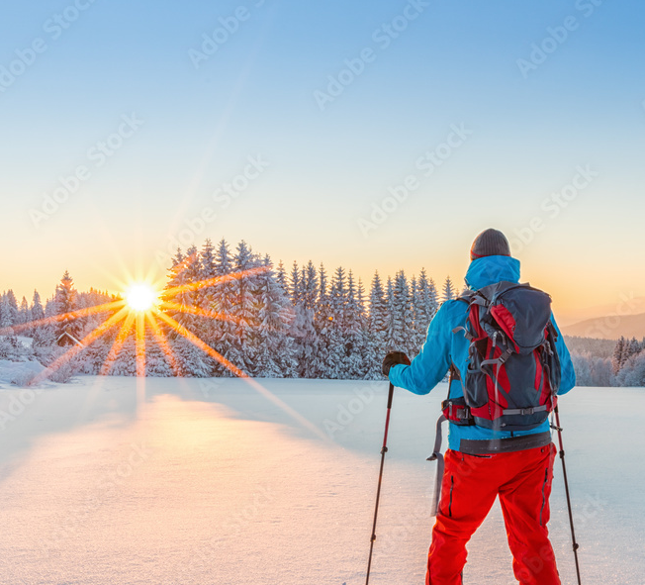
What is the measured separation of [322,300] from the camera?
5099 cm

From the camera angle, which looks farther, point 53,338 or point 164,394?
point 53,338

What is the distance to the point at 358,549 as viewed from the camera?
4277mm

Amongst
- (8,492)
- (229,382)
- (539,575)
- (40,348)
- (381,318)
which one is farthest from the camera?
(381,318)

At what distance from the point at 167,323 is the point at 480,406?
3972 cm

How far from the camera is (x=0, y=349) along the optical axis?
33672mm

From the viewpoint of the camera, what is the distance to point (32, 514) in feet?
16.5

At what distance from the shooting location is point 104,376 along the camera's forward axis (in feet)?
108

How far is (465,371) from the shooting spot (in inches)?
113

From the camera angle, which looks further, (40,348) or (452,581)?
(40,348)

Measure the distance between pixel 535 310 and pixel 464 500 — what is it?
3.42ft

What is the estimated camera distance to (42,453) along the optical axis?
8185 mm

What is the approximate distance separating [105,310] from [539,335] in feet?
161

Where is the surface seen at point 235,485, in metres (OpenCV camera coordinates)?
(-1.05, 2.36, 6.41)

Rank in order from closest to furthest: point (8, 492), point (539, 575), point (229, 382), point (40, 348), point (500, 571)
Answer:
point (539, 575)
point (500, 571)
point (8, 492)
point (229, 382)
point (40, 348)

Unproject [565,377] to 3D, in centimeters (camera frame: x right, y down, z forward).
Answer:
(140, 50, 316)

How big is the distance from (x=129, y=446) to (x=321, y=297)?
140 ft

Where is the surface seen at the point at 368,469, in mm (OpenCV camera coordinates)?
(636, 2498, 7467)

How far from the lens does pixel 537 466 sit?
9.14 feet

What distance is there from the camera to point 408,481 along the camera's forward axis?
674cm

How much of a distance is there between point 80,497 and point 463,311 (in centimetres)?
487

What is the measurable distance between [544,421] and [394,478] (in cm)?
441

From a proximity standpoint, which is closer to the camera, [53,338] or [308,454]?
[308,454]
